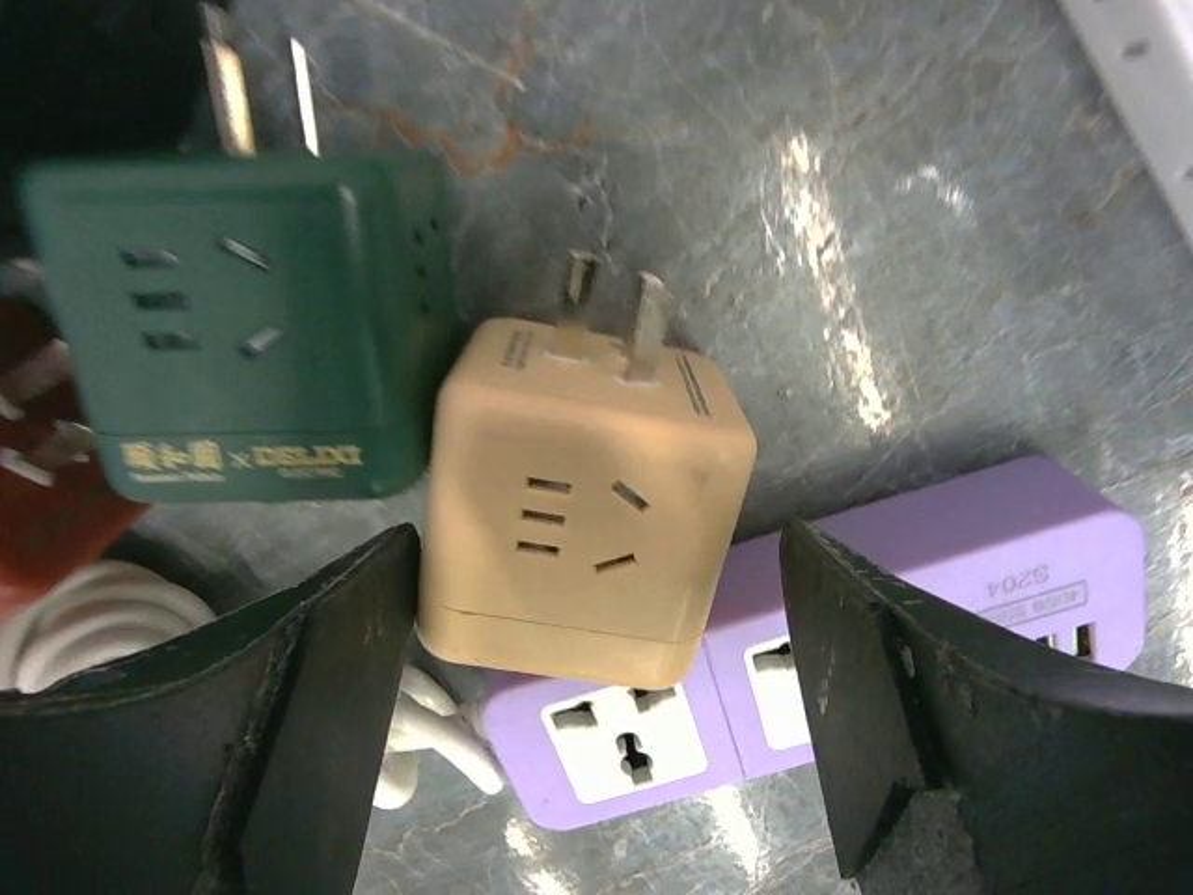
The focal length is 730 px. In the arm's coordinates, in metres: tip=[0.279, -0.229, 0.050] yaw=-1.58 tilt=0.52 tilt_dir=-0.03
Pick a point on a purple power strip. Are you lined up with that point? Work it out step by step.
Purple power strip: at (1013, 541)
Going straight down, the gripper lands at: (598, 541)
Offset right in the picture ~ 0.092 m
Offset up in the picture ~ -0.006 m
Picture right, in the arm's axes = (cos(yaw), sin(yaw)) = (cos(-1.58), sin(-1.58)) = (-0.009, -1.000)
Picture up, in the arm's axes = (-sin(yaw), cos(yaw)) = (1.000, -0.009)
Move = offset right * picture right + offset up * picture up = 0.092 * (-0.009, -1.000) + (-0.006) * (1.000, -0.009) = (-0.007, -0.092) m
Target = tip + move = (0.279, -0.229) + (-0.007, -0.092) = (0.272, -0.321) m
Distance to move = sqrt((-0.007)**2 + (-0.092)**2) = 0.092 m
Lined up (within 0.02 m)? 0.092 >= 0.02, so no
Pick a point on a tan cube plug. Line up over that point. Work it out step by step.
Tan cube plug: at (593, 455)
Going straight down, the gripper lands at: (598, 541)
Offset right in the picture ~ -0.001 m
Offset up in the picture ~ 0.026 m
Picture right, in the arm's axes = (cos(yaw), sin(yaw)) = (cos(-1.58), sin(-1.58)) = (-0.009, -1.000)
Picture up, in the arm's axes = (-sin(yaw), cos(yaw)) = (1.000, -0.009)
Move = offset right * picture right + offset up * picture up = -0.001 * (-0.009, -1.000) + 0.026 * (1.000, -0.009) = (0.026, 0.001) m
Target = tip + move = (0.279, -0.229) + (0.026, 0.001) = (0.305, -0.228) m
Distance to move = sqrt(0.026**2 + 0.001**2) = 0.026 m
Lined up already (within 0.02 m)? 0.026 >= 0.02, so no
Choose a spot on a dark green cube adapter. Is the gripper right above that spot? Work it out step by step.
Dark green cube adapter: at (254, 312)
Going straight down, the gripper lands at: (598, 541)
Offset right in the picture ~ -0.053 m
Offset up in the picture ~ 0.052 m
Picture right, in the arm's axes = (cos(yaw), sin(yaw)) = (cos(-1.58), sin(-1.58)) = (-0.009, -1.000)
Picture up, in the arm's axes = (-sin(yaw), cos(yaw)) = (1.000, -0.009)
Move = offset right * picture right + offset up * picture up = -0.053 * (-0.009, -1.000) + 0.052 * (1.000, -0.009) = (0.052, 0.053) m
Target = tip + move = (0.279, -0.229) + (0.052, 0.053) = (0.331, -0.176) m
Distance to move = sqrt(0.052**2 + 0.053**2) = 0.074 m
Lined up (within 0.02 m)? 0.074 >= 0.02, so no
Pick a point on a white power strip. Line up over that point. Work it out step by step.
White power strip: at (1138, 41)
Going straight down, the gripper lands at: (598, 541)
Offset right in the picture ~ 0.100 m
Offset up in the picture ~ 0.093 m
Picture right, in the arm's axes = (cos(yaw), sin(yaw)) = (cos(-1.58), sin(-1.58)) = (-0.009, -1.000)
Picture up, in the arm's axes = (-sin(yaw), cos(yaw)) = (1.000, -0.009)
Move = offset right * picture right + offset up * picture up = 0.100 * (-0.009, -1.000) + 0.093 * (1.000, -0.009) = (0.092, -0.101) m
Target = tip + move = (0.279, -0.229) + (0.092, -0.101) = (0.371, -0.330) m
Distance to move = sqrt(0.092**2 + (-0.101)**2) = 0.137 m
Lined up already (within 0.02 m)? 0.137 >= 0.02, so no
